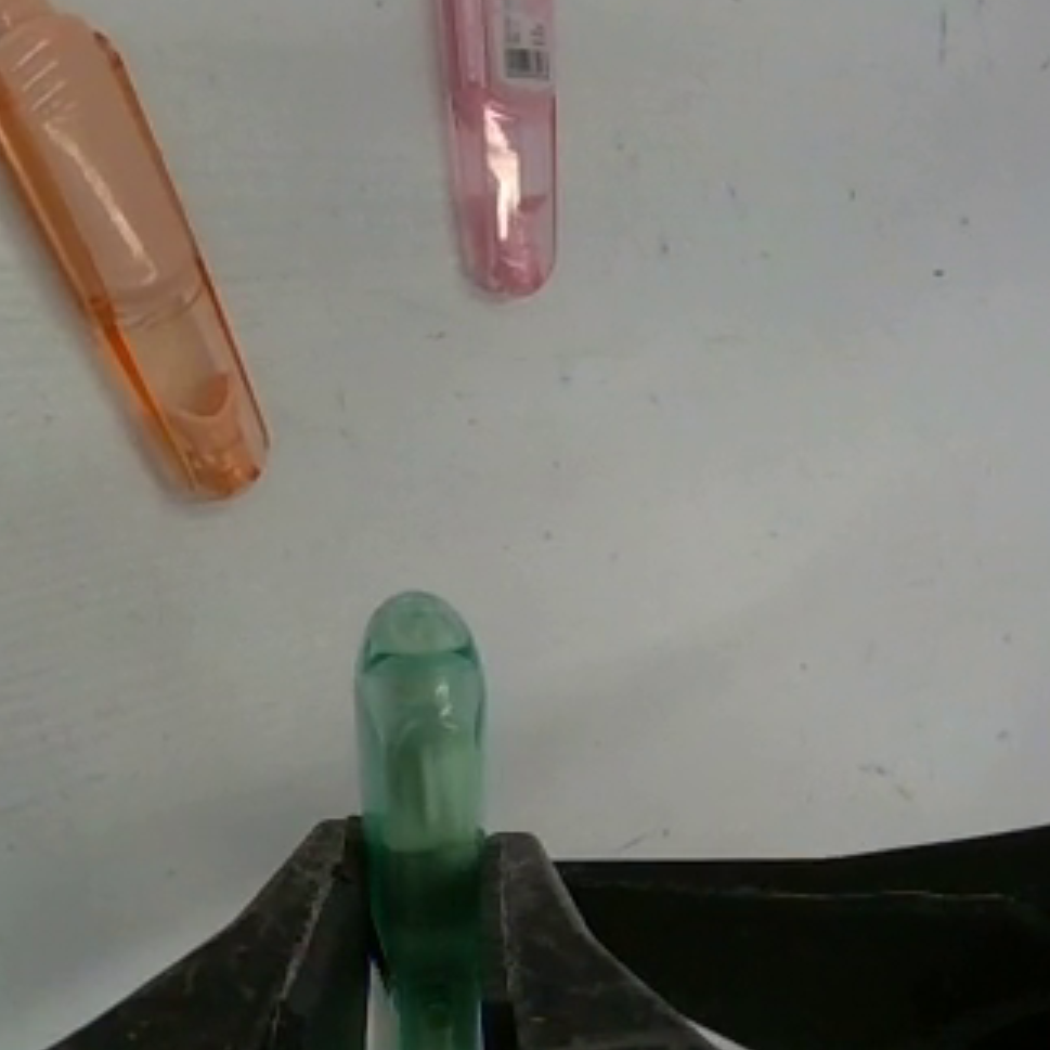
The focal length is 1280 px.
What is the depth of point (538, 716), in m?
0.33
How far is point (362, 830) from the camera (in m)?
0.14
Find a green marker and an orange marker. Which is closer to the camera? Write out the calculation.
Green marker: pixel (417, 668), depth ≈ 13.1 cm
Orange marker: pixel (56, 99), depth ≈ 21.5 cm
Comparison: 13.1 < 21.5
Closer to the camera: green marker
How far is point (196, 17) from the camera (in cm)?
24.0
